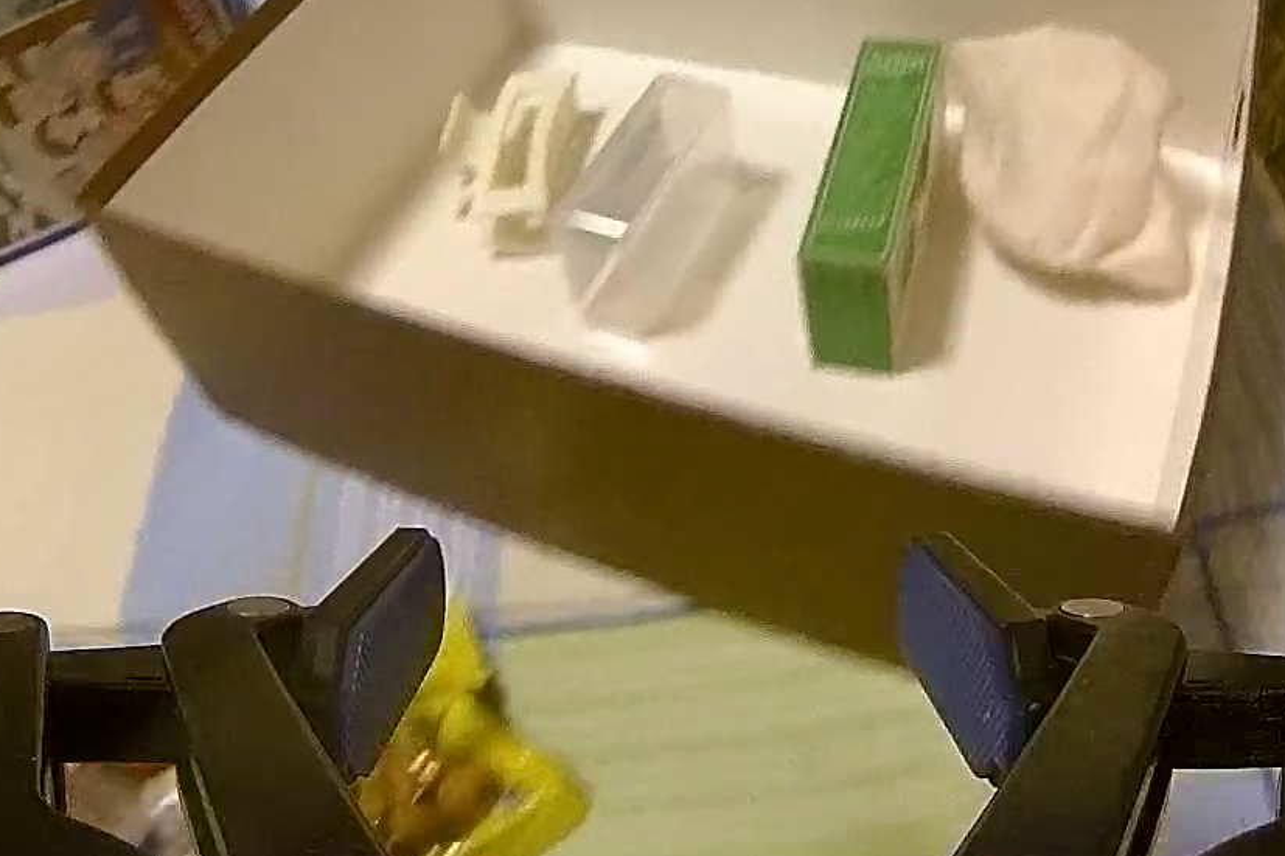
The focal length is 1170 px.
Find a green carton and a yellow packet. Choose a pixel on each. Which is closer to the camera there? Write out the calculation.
Green carton: pixel (875, 213), depth ≈ 37.1 cm
Yellow packet: pixel (470, 771), depth ≈ 31.1 cm
Comparison: 31.1 < 37.1
Closer to the camera: yellow packet
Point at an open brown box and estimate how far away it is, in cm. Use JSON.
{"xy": [611, 460], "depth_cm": 29.6}
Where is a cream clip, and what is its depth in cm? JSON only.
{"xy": [519, 149], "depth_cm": 47.9}
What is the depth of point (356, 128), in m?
0.47
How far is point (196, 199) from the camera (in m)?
0.40
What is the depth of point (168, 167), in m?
0.38
